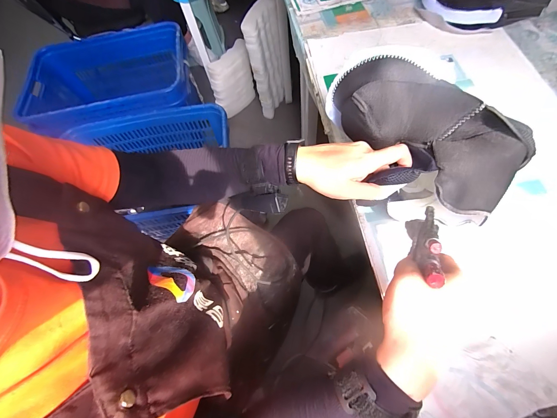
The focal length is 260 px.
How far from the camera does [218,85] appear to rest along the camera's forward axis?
145.1cm

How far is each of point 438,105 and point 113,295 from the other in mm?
432

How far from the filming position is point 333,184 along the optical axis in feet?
1.13

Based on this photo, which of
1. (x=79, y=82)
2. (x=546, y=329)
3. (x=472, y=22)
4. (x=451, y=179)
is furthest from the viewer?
(x=79, y=82)

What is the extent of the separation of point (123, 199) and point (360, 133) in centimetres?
37.0

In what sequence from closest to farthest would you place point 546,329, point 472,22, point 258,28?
point 546,329, point 472,22, point 258,28

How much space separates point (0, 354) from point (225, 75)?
148.2 cm

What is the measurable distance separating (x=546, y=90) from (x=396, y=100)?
45.8 centimetres

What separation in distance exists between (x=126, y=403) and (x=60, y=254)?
0.434 ft

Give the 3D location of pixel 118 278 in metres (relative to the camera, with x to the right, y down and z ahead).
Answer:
(-0.158, 0.068, 0.257)

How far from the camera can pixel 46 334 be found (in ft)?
0.60

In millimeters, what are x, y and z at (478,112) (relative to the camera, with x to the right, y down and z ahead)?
(250, -121, 325)

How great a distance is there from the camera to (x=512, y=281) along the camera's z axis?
0.39 meters

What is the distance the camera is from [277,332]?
556 millimetres

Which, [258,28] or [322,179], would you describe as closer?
[322,179]

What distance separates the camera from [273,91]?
5.097 ft

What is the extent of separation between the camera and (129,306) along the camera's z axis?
24.4cm

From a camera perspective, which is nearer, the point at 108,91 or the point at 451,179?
the point at 451,179

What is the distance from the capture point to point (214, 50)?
5.771ft

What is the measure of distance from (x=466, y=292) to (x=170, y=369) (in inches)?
15.99

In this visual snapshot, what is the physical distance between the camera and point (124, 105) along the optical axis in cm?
119.3

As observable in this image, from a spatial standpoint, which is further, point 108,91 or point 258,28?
point 108,91

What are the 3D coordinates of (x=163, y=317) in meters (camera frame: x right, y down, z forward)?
(-0.127, 0.119, 0.287)
